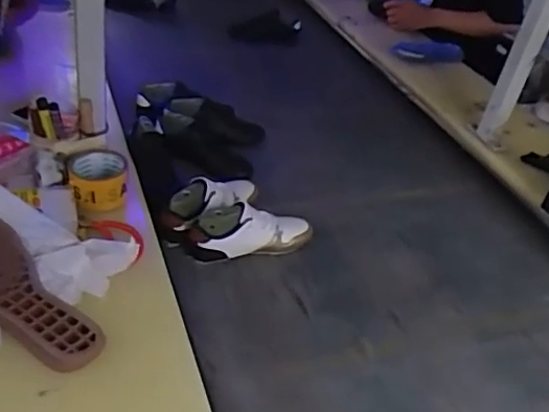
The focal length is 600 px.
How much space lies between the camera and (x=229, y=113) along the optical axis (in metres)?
1.25

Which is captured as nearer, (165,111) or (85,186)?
(85,186)

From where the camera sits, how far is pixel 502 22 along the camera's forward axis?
5.751 feet

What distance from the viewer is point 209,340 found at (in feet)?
2.76

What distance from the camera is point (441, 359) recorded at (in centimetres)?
89.4

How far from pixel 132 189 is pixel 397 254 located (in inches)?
18.54

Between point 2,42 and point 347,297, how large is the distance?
86.9cm

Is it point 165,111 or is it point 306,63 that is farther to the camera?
point 306,63

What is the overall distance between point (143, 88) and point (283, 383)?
66.6cm

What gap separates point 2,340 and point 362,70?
3.741 feet

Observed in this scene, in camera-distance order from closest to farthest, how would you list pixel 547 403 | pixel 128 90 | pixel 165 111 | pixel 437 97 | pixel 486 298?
pixel 547 403, pixel 486 298, pixel 165 111, pixel 128 90, pixel 437 97

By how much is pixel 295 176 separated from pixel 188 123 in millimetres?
237

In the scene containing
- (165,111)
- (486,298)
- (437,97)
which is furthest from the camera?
(437,97)

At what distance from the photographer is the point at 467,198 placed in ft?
4.16

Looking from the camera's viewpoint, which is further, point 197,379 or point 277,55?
point 277,55

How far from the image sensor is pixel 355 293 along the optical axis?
0.97m

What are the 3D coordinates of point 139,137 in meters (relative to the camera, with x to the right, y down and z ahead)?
(-0.240, -0.122, 1.069)

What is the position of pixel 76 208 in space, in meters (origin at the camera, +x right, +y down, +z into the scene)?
(-0.295, 0.004, 0.894)

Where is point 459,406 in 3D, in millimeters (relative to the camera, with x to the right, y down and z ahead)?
(256, 277, 828)

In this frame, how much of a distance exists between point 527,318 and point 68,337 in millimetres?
717

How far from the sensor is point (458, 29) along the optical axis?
68.92 inches

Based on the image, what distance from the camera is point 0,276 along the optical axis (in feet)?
2.46

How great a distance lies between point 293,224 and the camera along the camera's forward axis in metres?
1.02
